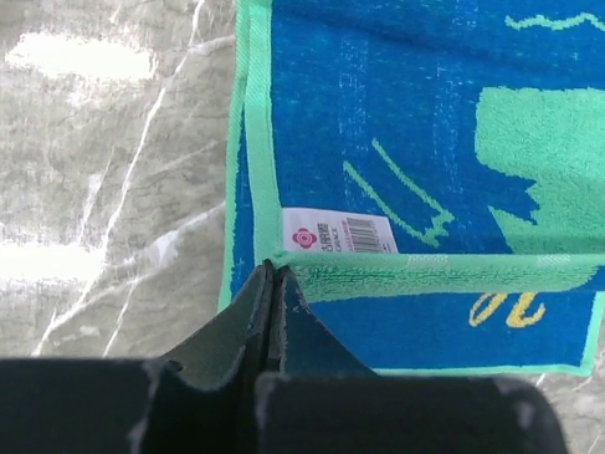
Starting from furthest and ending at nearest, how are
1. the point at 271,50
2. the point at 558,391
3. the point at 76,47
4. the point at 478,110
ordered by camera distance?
the point at 558,391, the point at 478,110, the point at 271,50, the point at 76,47

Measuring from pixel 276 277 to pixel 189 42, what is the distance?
0.454ft

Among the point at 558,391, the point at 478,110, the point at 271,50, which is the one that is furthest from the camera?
the point at 558,391

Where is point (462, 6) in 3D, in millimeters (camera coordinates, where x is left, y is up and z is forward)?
(-80, 110, 241)

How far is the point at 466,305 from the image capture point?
0.948 feet

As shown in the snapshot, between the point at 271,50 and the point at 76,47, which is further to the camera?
the point at 271,50

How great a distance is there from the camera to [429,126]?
0.251m

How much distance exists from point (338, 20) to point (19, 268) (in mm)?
191

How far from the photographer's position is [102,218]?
0.747 ft

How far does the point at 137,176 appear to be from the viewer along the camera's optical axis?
0.228 meters

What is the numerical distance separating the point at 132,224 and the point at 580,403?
318 mm

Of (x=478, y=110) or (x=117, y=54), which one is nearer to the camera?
(x=117, y=54)

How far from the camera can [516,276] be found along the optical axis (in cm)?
18.2

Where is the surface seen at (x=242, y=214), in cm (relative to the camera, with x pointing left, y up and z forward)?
(2.8, 0.6, 22.8)

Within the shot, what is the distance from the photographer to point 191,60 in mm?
223

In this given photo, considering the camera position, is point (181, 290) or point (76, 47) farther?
point (181, 290)

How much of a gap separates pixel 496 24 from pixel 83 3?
0.654 ft

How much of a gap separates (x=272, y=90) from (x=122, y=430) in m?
0.214

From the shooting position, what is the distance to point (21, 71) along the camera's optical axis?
0.674 feet

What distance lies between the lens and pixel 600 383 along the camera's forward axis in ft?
1.107

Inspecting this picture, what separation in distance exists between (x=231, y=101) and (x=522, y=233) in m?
0.163

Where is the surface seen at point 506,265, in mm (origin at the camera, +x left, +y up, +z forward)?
(-74, -14, 178)

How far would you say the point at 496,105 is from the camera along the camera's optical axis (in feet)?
0.852
